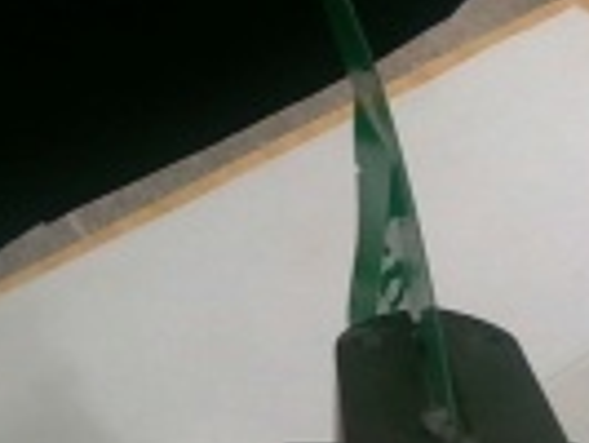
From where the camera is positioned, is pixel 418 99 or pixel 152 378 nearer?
pixel 152 378

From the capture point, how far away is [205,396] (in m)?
0.45

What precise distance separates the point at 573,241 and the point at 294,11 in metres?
1.07

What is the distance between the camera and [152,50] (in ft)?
4.50

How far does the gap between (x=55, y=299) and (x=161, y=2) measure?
2.879 ft

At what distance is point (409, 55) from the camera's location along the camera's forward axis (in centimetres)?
167.8

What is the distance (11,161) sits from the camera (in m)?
1.33

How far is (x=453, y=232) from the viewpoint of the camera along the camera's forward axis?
19.63 inches

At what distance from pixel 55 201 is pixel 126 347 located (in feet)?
3.17

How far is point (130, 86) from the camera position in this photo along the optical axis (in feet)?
4.54

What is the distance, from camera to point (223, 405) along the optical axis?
446 mm

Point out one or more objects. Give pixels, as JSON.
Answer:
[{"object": "pouch", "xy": [374, 223]}]

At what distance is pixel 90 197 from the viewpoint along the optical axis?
4.752 feet

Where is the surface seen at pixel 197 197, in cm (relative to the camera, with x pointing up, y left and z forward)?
(1.3, 5.6, 56.9)

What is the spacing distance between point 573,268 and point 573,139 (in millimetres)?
101

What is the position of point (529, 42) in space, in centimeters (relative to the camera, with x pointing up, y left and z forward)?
(11.1, -14.8, 61.4)
